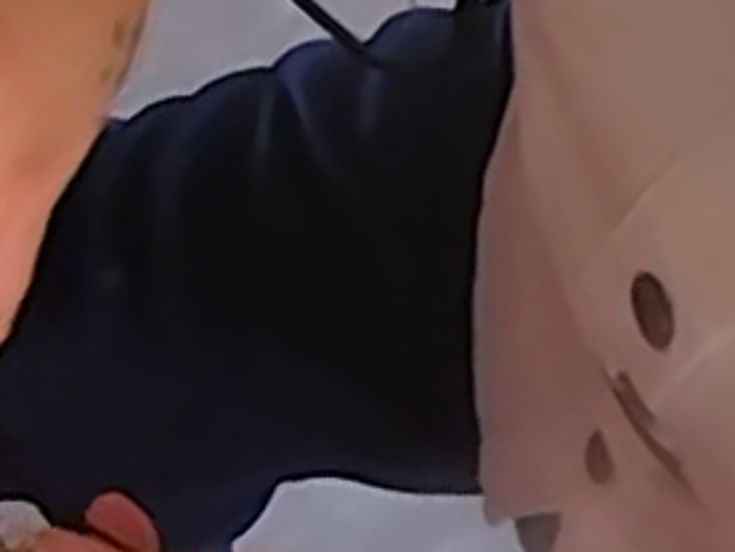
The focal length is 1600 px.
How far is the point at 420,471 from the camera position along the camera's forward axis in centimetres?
67.4

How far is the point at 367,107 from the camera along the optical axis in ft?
1.962

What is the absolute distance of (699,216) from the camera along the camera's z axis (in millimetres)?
243

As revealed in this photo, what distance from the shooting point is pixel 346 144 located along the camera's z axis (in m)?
0.600

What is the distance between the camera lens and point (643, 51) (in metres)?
0.254

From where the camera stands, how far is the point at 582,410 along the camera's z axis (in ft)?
1.287

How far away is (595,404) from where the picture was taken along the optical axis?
382 mm

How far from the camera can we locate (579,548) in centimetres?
41.3

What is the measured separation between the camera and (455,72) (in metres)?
0.610

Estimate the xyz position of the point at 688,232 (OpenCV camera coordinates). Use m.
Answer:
(0.050, -0.007, 0.246)
